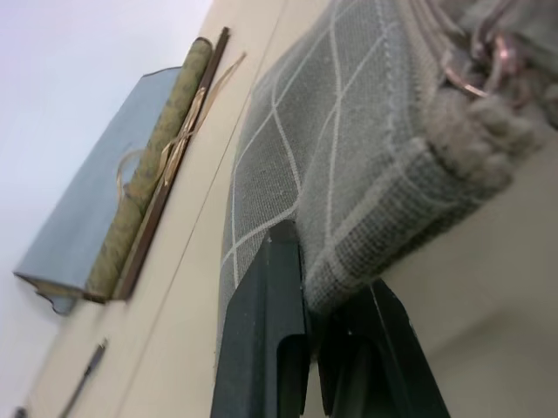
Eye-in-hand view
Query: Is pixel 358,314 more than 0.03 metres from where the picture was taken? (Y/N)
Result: Y.
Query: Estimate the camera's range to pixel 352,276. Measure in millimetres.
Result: Approx. 60 millimetres.
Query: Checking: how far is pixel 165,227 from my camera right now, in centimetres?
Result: Approx. 31.2 centimetres.
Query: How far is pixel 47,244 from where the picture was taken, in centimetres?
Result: Approx. 44.7 centimetres.
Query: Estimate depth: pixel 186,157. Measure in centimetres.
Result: Approx. 34.7 centimetres.
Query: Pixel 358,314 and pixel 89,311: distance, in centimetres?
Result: Approx. 39.9 centimetres.
